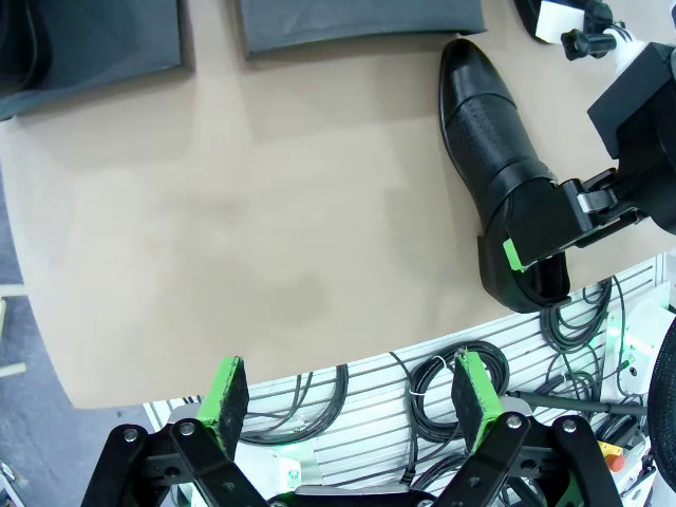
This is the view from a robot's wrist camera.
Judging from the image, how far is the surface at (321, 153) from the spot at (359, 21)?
12.6 cm
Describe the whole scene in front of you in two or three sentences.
A tan tabletop fills most of the view, with a black dress shoe on its right side and dark, flat-sided objects along the top edge. Another robot gripper reaches in from the right to the heel end of the shoe. Below the table edge, coiled black cables lie on a slatted, light-coloured metal surface, with your own gripper's open jaws in front.
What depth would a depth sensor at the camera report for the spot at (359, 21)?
27.0 cm
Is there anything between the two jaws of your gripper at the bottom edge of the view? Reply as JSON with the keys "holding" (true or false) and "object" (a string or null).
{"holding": false, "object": null}
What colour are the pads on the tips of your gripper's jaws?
Bright green
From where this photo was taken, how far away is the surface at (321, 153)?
34.5 cm
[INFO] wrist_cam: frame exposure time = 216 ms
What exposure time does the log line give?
The log line gives an exposure time of 216 ms.
